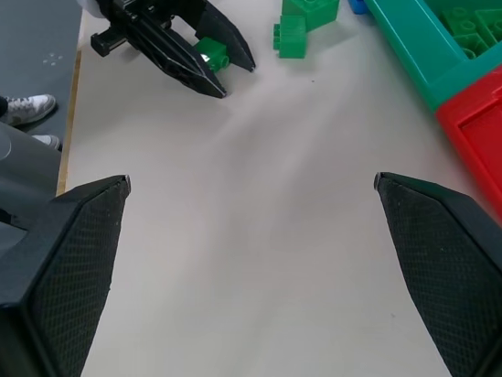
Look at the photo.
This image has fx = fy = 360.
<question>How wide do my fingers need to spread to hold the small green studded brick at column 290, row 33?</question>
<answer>2.4 centimetres</answer>
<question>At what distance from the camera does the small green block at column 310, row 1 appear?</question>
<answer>27.4 centimetres</answer>
